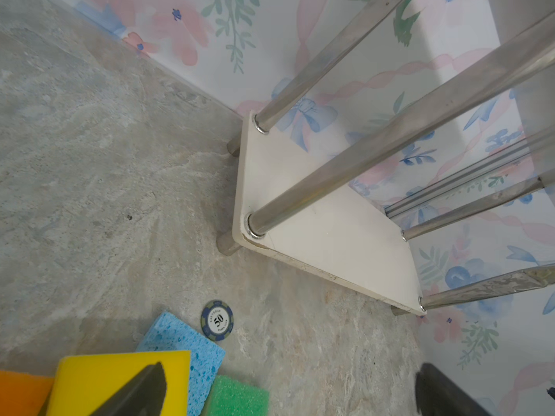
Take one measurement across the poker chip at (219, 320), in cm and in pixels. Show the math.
Real size ≈ 3.8 cm
Endpoints: (200, 320), (233, 320)
Size in pixels = 233 - 200 = 33 px
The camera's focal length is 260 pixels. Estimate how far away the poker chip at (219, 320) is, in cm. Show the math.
Distance from the camera = focal length * real size / size in pixels = 260 * 3.8 / 33 = 29.9 cm
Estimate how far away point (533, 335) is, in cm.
58.5
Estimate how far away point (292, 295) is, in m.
0.392
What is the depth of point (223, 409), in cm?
24.3
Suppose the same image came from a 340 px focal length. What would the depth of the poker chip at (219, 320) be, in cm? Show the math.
Distance from the camera = focal length * real size / size in pixels = 340 * 3.8 / 33 = 39.2 cm
